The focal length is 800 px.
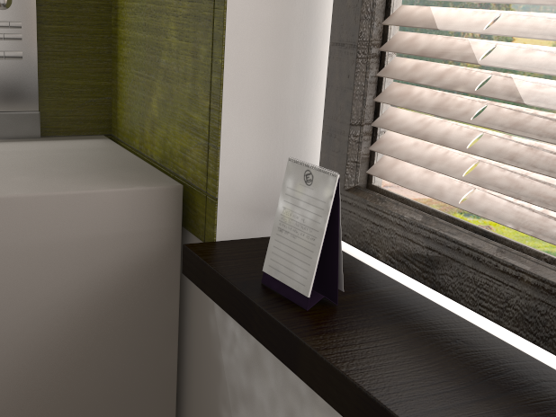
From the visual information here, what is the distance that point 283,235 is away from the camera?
1033 mm

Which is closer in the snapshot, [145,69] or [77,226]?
[77,226]

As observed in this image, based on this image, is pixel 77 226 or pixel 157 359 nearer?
pixel 77 226

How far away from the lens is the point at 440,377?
0.83 meters

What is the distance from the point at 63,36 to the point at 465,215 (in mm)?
8294

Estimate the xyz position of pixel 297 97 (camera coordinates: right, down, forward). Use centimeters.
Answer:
(3, -17, 124)

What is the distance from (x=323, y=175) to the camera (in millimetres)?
980

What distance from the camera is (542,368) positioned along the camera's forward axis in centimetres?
88

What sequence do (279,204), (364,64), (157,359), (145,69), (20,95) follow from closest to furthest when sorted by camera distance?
(279,204), (364,64), (157,359), (145,69), (20,95)

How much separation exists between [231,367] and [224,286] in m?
0.19

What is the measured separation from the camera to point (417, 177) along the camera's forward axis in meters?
1.11

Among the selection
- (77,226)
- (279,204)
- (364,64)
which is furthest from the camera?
(77,226)

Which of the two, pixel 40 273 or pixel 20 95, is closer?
pixel 40 273

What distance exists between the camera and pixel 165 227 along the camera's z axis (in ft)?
4.25

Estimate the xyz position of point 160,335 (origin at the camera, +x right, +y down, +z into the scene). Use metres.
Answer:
(-0.20, 0.22, 1.34)

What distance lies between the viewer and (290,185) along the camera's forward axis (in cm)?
103

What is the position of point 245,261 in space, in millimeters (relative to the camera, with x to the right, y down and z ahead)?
(-48, 76, 1153)

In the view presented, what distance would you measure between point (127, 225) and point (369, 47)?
1.51 ft

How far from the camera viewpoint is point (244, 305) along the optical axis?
3.37ft

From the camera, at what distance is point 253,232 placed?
1265mm

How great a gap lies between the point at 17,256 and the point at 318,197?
0.50 metres

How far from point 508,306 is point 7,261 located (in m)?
0.72

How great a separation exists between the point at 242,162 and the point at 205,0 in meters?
0.25
